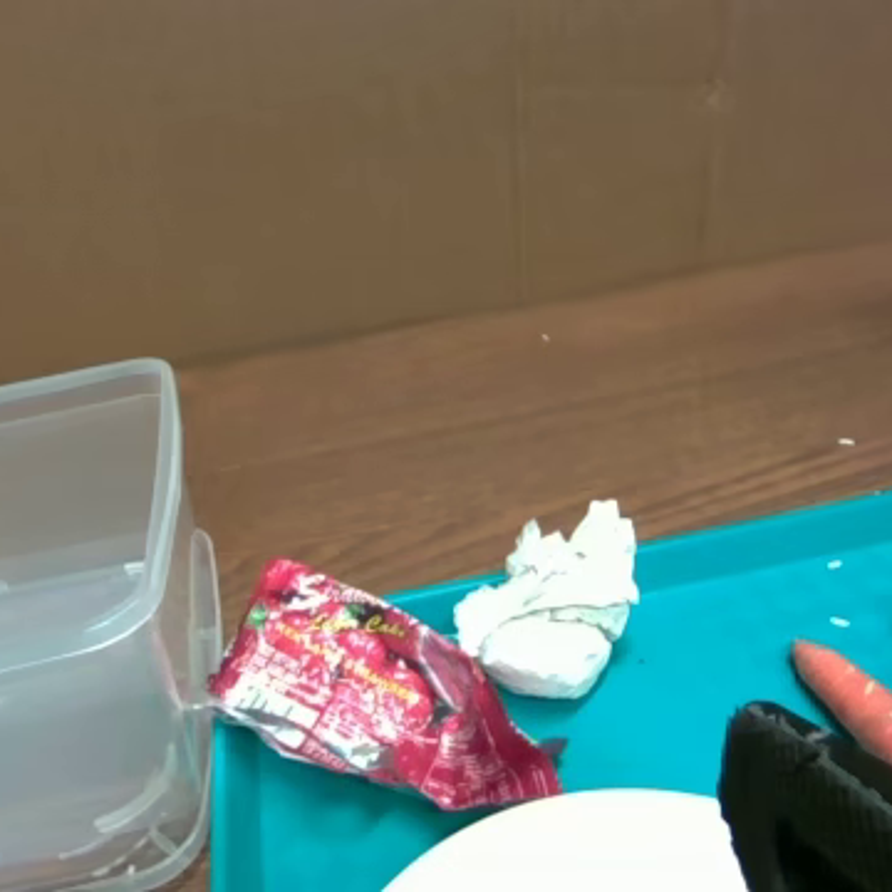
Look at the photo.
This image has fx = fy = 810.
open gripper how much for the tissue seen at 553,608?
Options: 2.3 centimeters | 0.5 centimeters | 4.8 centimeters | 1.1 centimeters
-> 4.8 centimeters
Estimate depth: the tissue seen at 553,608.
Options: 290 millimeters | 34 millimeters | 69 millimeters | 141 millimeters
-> 290 millimeters
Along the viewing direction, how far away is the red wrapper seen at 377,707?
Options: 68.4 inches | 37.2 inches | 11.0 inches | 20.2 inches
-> 11.0 inches
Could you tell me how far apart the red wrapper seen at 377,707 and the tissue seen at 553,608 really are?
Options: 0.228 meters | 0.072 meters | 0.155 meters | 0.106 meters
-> 0.072 meters
